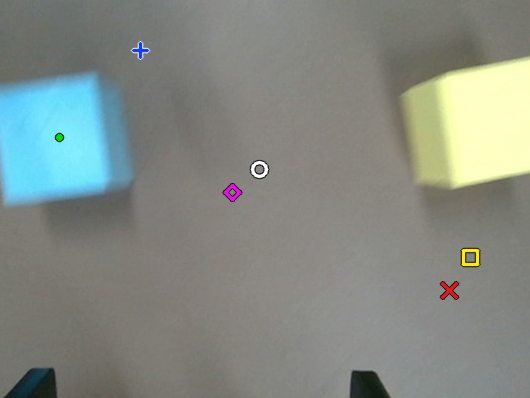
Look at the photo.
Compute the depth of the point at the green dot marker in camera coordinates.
27.0 centimeters.
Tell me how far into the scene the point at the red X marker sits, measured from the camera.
34.8 centimeters.
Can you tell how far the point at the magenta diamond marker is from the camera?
33.6 centimeters.
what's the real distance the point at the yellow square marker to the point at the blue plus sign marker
26.1 centimeters.
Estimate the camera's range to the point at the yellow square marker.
34.7 centimeters.
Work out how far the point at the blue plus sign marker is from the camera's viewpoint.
32.6 centimeters.
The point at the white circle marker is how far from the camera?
33.6 centimeters.
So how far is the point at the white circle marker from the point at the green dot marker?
12.9 centimeters.
